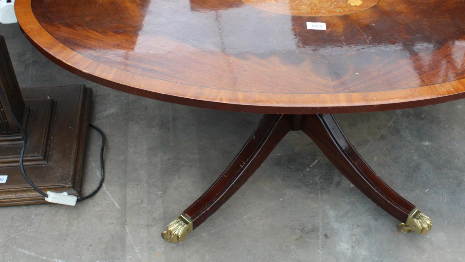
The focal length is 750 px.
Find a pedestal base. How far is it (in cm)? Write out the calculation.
Pixel: (330, 149)
Edge pixels: (167, 225), (429, 218)
Size in pixels = √((429 - 167)² + (225 - 218)²) = 262 px
Real size ≈ 63.1 cm
Distance from the camera = focal length × real size / size in pixels = 750 × 63.1 / 262 = 180.6 cm
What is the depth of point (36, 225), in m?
1.797
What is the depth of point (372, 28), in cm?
155.4
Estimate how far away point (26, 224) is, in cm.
179.5
